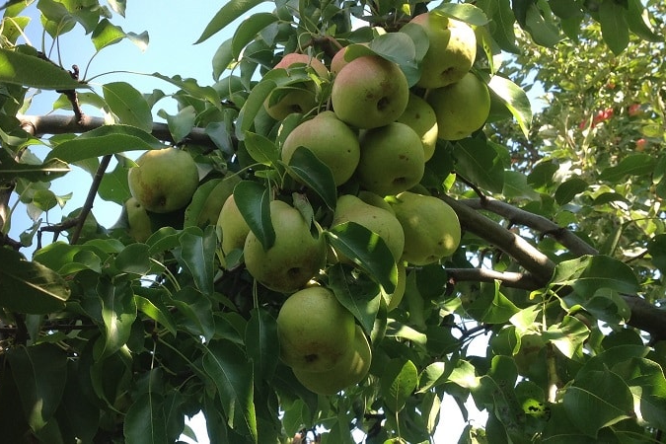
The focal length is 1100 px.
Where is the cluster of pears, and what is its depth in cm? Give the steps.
Position in the image: (385, 179)
Opposite edges: (287, 362), (435, 13)
Apparent size = √((435 - 287)² + (362 - 13)²) = 379 px
Actual size ≈ 31.5 cm
Depth = focal length × actual size / apparent size = 1100 × 31.5 / 379 = 91.4 cm
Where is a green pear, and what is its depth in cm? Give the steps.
Position in the image: (285, 252)
Opposite edges: (272, 289), (298, 210)
Apparent size = √((298 - 272)² + (289 - 210)²) = 83 px
Actual size ≈ 6.5 cm
Depth = focal length × actual size / apparent size = 1100 × 6.5 / 83 = 86.1 cm
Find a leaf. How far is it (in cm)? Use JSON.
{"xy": [11, 279], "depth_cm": 74.8}
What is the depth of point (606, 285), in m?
1.011
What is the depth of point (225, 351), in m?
0.846
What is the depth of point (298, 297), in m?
0.864
